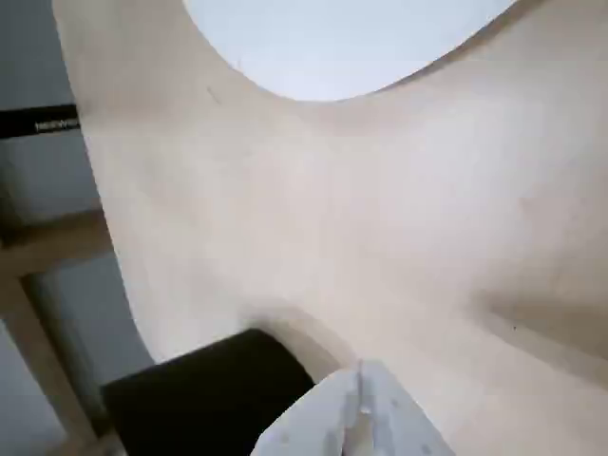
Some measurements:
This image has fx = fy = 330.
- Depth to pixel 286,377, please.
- About 19.2 cm from the camera.
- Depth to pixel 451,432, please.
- About 14.0 cm from the camera.
